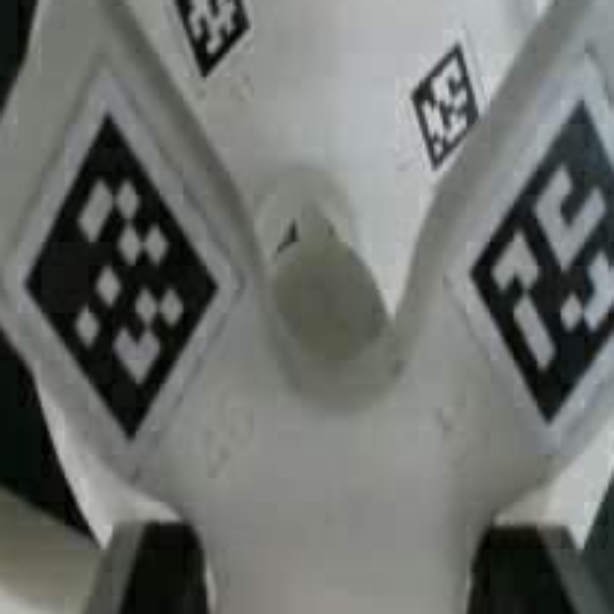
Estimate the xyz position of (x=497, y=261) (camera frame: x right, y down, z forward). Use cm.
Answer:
(2.5, -0.3, 6.3)

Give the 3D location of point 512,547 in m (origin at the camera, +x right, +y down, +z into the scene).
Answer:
(0.033, 0.022, 0.076)

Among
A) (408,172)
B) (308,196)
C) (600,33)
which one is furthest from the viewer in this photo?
(408,172)

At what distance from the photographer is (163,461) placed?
2.73 inches

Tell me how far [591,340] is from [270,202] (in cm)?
12.3

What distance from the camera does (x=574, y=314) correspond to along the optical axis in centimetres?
6.4

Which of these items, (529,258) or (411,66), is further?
(411,66)

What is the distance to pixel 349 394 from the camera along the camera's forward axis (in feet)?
0.24

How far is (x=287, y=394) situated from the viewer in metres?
0.07

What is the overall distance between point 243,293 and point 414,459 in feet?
0.10

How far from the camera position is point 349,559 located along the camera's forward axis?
7.4 cm

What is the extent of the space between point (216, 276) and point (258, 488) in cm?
2.0

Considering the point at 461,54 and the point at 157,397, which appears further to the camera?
the point at 461,54

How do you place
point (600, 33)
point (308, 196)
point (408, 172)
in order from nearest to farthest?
point (600, 33), point (308, 196), point (408, 172)

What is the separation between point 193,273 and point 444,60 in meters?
0.14

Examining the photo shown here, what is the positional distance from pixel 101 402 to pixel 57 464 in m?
0.15

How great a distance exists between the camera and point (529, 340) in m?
0.07

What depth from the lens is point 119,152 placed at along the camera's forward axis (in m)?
0.06

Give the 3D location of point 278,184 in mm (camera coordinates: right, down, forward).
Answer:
(-11, -26, 175)

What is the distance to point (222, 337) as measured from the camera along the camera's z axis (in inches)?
2.59

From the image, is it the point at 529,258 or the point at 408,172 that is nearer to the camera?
the point at 529,258

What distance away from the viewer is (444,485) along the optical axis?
0.233 ft
